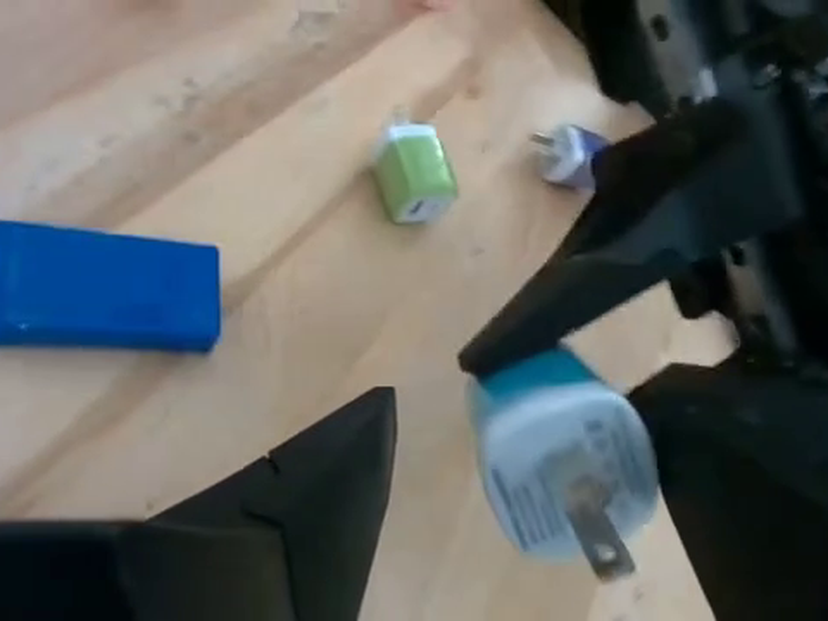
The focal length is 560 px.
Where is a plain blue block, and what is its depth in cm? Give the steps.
Location: (81, 287)
Edge pixels: (96, 345), (99, 233)
Apparent size = √((99 - 96)² + (345 - 233)²) = 112 px
Physical size ≈ 3.5 cm
Distance from the camera = focal length × physical size / apparent size = 560 × 3.5 / 112 = 17.5 cm
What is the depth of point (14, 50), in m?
0.197
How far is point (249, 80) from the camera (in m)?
0.247
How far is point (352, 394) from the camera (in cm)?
21.4
